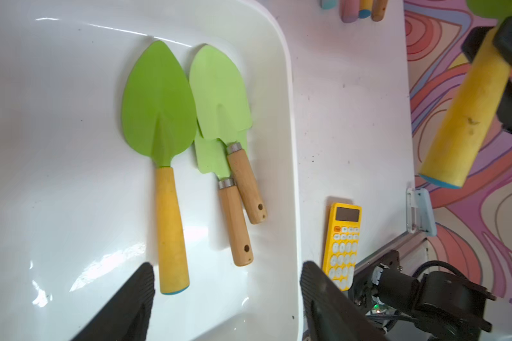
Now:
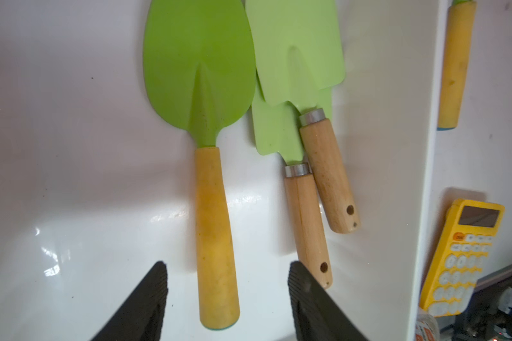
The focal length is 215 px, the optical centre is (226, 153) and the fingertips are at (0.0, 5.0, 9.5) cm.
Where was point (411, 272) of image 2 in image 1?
[294, 240]
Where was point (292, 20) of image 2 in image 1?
[218, 89]
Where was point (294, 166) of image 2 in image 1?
[224, 181]
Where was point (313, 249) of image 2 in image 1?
[239, 236]
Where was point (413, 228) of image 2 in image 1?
[292, 212]
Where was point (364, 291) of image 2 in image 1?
[273, 265]
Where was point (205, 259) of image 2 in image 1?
[164, 243]
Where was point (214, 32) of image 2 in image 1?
[169, 95]
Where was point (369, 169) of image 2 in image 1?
[270, 180]
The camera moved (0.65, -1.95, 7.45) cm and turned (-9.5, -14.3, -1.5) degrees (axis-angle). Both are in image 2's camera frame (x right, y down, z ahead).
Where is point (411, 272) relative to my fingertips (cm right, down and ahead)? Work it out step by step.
Same point in image 1: (294, 240)
Lens distortion: small
Without the rotation = (294, 240) rotated by (9.5, 14.3, 1.5) degrees = (352, 211)
Shift in y = 211 - 272 = -61 px
Pixels from centre = 211 - 153 = 58 px
Depth = (focal length × move down - pixels from centre × move ahead) / shift = (215 × (-1.95) - 58 × 7.45) / (-61) = (-419.25 - 432.1) / (-61) = -851.35 / (-61) = 14.0 cm
Right of the camera ≈ 12.1 cm
Down from the camera ≈ 7.3 cm
Offset = (right, down, depth) - fingertips = (12.1, 7.3, 14.0) - (0.0, 5.0, 9.5) = (12.1, 2.3, 4.5) cm
Between the fingers? no
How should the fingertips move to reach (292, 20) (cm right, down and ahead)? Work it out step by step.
Same point in image 1: (218, 89)
Lens distortion: small
Without the rotation = (218, 89) rotated by (9.5, 14.3, 1.5) degrees = (276, 46)
Shift in y = 46 - 20 = 26 px
Pixels from centre = 46 - 153 = -107 px
Depth = (focal length × move down - pixels from centre × move ahead) / shift = (215 × (-1.95) - (-107) × 7.45) / 26 = (-419.25 - (-797.15)) / 26 = 377.9 / 26 = 14.5 cm
Right of the camera ≈ 4.5 cm
Down from the camera ≈ -8.5 cm
Offset = (right, down, depth) - fingertips = (4.5, -8.5, 14.5) - (0.0, 5.0, 9.5) = (4.5, -13.5, 5.0) cm
Between the fingers? no
